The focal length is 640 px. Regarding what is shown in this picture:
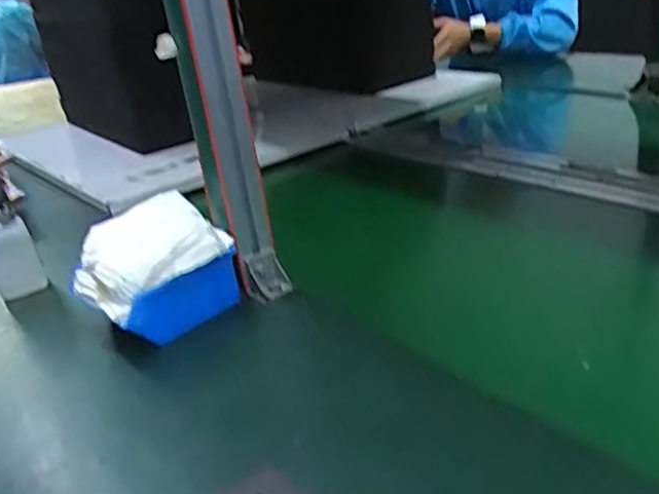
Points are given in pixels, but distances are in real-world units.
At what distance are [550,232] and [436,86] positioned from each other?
1.734 ft

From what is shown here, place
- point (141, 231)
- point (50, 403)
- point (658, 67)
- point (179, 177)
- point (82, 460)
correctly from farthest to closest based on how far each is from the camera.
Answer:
point (658, 67), point (179, 177), point (141, 231), point (50, 403), point (82, 460)

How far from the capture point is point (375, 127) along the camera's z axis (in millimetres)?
1317

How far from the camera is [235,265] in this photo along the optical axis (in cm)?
64.4

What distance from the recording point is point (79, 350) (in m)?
0.63

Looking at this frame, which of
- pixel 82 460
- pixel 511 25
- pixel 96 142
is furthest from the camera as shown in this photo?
pixel 511 25

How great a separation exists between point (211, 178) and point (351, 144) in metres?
0.61

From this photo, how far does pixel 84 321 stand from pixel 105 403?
0.17 m

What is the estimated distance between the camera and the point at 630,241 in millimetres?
1638

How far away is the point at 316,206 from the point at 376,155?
164 mm

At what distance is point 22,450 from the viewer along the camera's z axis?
52.1 centimetres

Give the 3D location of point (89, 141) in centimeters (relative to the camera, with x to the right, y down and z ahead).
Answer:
(-55.6, -24.7, 153.9)

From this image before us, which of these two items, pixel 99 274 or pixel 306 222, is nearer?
pixel 99 274

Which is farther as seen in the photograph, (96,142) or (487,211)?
(487,211)

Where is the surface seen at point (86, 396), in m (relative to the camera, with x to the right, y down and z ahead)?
(-0.207, 0.128, 0.565)

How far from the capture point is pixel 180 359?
2.042ft

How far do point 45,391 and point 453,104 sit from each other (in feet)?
3.64

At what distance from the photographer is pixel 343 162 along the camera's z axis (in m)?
1.28

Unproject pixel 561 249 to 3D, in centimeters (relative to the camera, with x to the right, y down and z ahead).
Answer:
(63.4, 0.6, 170.5)

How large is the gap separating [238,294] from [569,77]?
1482 millimetres

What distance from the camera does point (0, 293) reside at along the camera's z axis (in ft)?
2.52

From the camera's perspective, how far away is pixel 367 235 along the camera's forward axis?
1.46 meters
